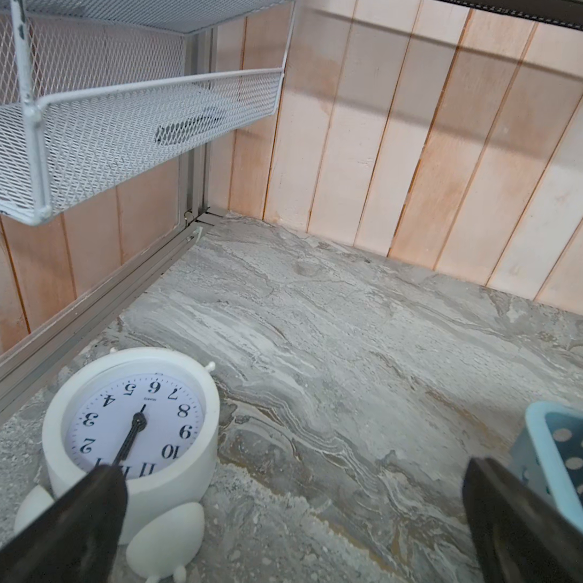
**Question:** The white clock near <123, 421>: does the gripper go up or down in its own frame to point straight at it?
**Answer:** Down.

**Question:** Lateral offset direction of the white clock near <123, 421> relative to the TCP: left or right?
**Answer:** Left.

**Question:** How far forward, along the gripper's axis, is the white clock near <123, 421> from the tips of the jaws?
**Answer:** About 7.6 centimetres.

